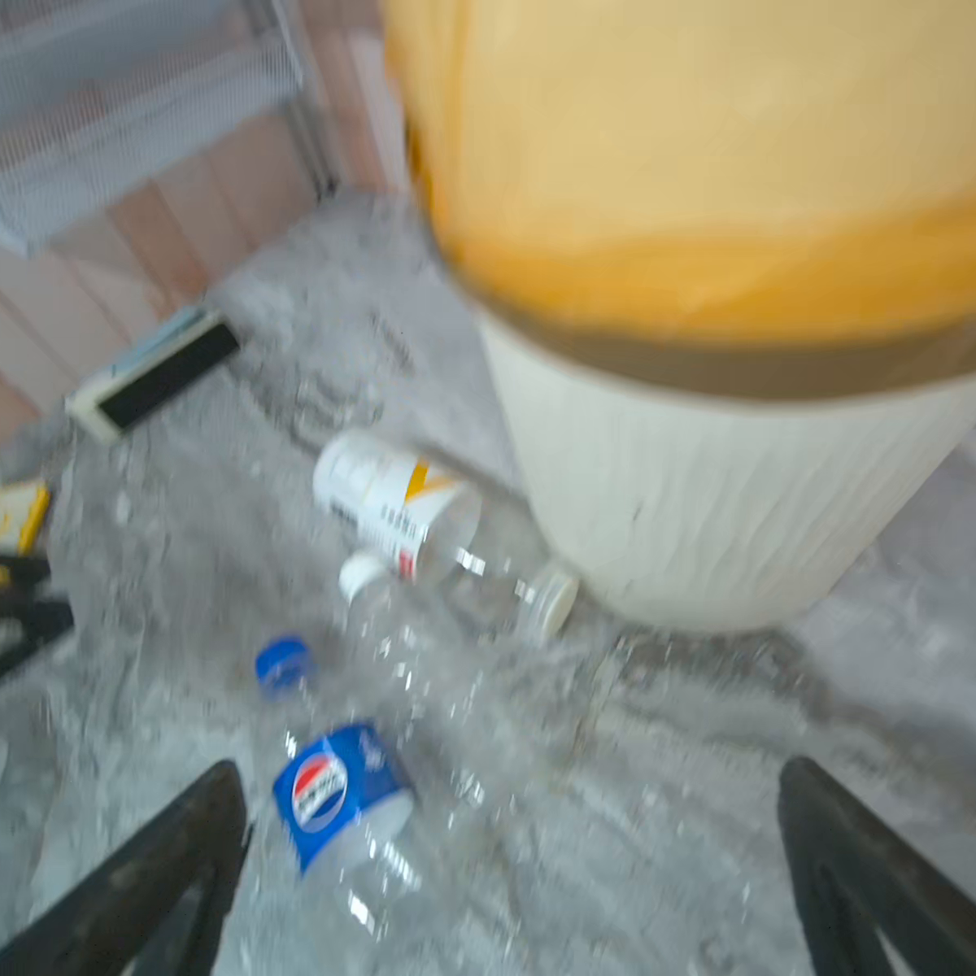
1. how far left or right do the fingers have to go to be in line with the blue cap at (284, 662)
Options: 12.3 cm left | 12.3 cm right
12.3 cm left
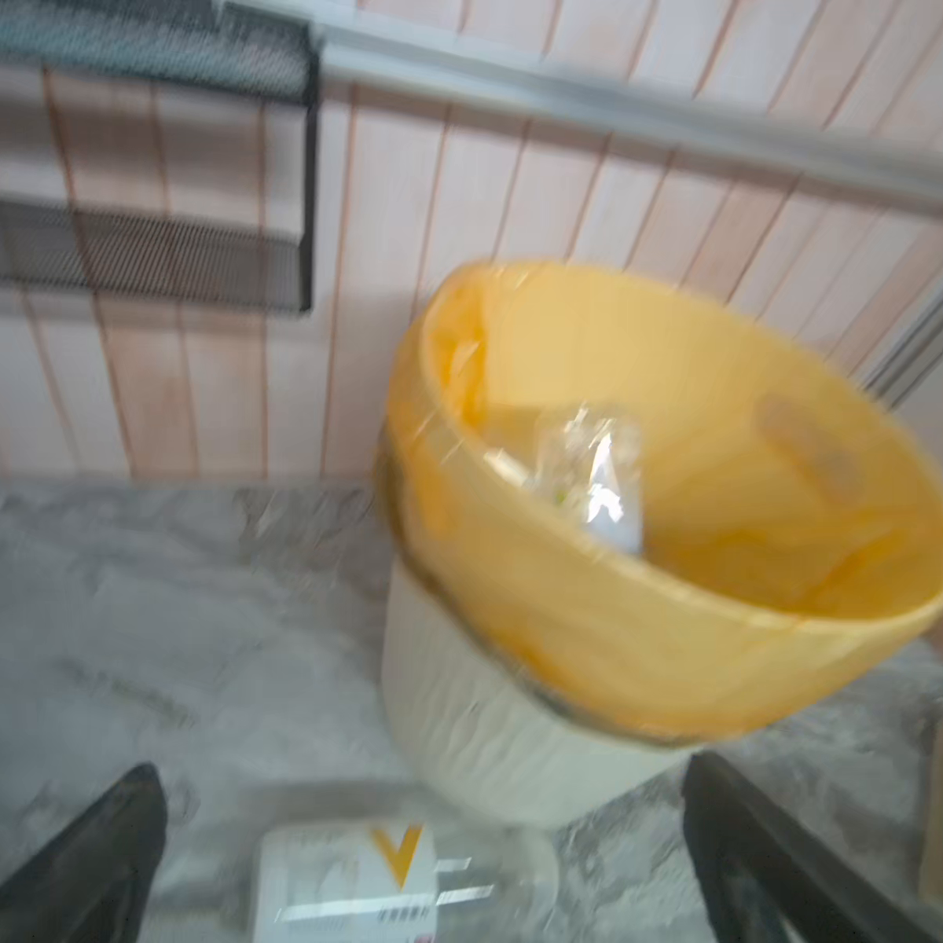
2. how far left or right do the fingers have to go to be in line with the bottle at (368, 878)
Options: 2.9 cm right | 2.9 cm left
2.9 cm left
